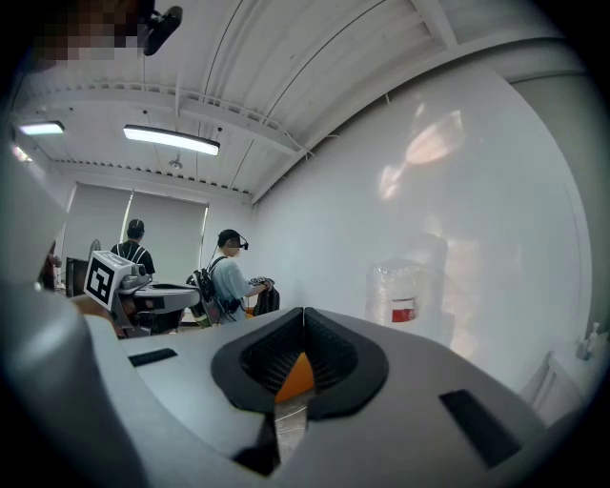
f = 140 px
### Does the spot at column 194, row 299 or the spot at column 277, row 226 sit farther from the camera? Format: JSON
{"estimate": "spot at column 277, row 226"}

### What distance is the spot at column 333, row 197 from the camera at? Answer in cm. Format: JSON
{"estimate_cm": 132}

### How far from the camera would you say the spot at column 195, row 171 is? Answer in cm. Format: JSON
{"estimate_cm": 206}

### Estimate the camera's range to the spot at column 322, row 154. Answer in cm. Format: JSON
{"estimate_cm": 152}

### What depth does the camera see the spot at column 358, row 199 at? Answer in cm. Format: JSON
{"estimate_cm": 109}

